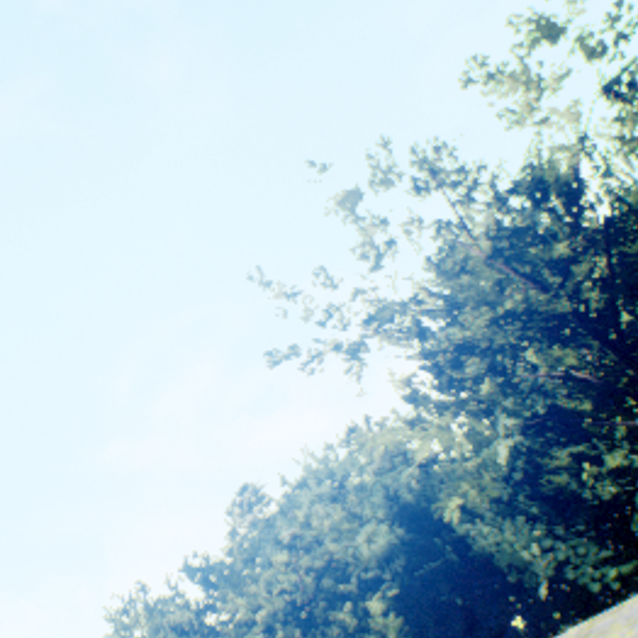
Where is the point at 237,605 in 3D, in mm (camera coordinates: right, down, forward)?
(-5043, 17286, 46307)

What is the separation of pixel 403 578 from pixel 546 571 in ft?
50.0

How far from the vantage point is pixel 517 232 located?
29581 millimetres

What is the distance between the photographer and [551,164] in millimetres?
27642

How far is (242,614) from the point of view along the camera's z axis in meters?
44.0

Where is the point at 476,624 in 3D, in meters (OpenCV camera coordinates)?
(14.66, 30.46, 81.60)

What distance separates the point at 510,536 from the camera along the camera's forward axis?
7081 cm

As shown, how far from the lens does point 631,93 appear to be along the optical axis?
30612 millimetres

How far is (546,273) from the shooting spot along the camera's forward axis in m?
33.5

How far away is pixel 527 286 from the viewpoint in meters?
32.4

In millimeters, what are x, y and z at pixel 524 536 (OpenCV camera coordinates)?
(16259, 18390, 70021)

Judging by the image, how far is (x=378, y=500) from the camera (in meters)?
76.2

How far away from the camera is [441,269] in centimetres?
3155
